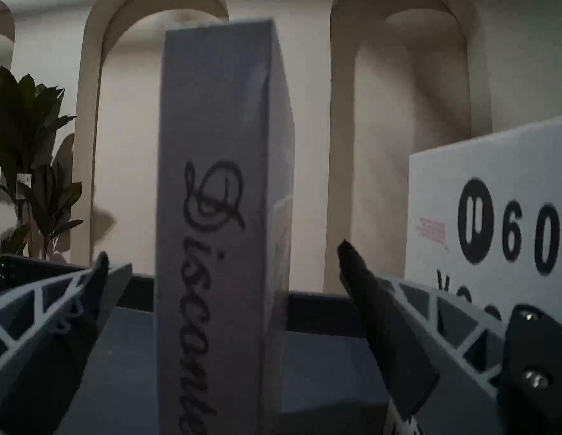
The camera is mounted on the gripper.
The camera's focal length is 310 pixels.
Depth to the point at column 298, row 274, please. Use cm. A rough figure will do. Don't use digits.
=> One hundred forty-seven centimetres.
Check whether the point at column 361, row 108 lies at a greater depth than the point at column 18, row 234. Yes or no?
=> Yes.
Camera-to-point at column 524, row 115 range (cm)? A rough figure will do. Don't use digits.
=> One hundred forty-two centimetres.
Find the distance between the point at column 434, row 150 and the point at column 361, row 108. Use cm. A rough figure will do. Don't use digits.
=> One hundred fifty-six centimetres.
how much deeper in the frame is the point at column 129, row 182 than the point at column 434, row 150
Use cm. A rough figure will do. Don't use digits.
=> One hundred forty-four centimetres.
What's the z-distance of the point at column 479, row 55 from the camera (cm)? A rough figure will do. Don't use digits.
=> One hundred forty-five centimetres.
